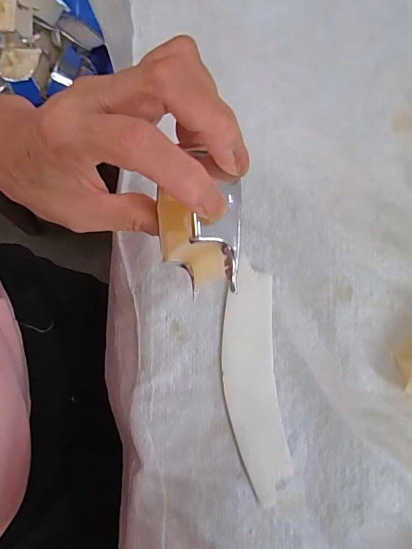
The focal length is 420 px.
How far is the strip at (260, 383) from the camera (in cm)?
27.7
